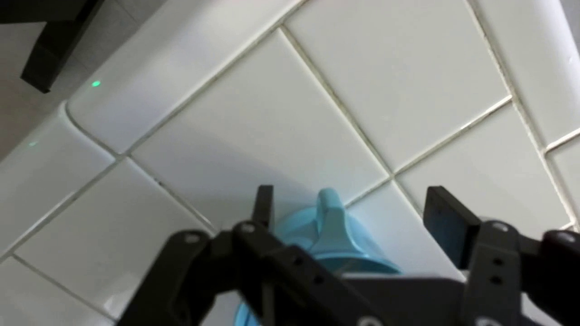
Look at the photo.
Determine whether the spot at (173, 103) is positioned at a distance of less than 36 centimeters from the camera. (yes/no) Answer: yes
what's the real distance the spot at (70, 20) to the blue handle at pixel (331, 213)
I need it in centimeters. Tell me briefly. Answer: My estimate is 108.7 centimeters.
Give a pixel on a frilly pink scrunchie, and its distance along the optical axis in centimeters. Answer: This photo doesn't show any frilly pink scrunchie.
